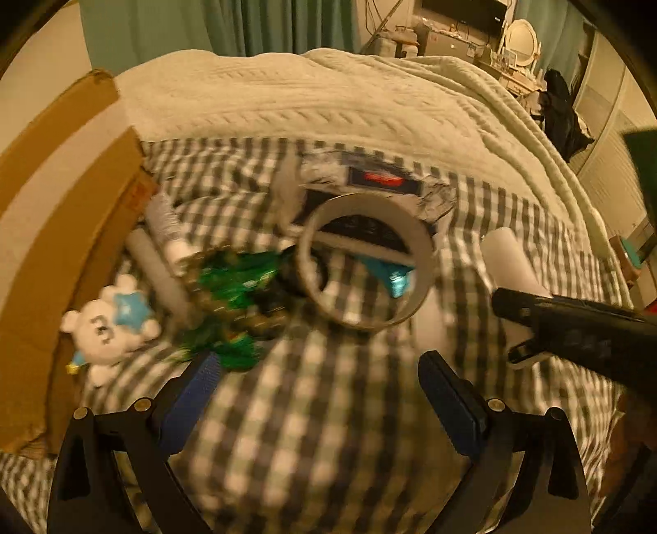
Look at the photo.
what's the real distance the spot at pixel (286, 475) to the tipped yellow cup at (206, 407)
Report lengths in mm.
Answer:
No tipped yellow cup in view, so I can't say.
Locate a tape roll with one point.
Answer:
(366, 263)
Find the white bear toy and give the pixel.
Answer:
(104, 325)
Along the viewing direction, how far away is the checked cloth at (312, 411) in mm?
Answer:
Around 108 millimeters
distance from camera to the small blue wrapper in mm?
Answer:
Around 175 millimeters
